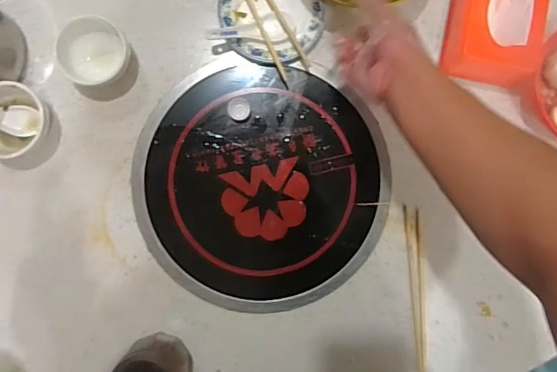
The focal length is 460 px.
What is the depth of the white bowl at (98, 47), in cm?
64.6
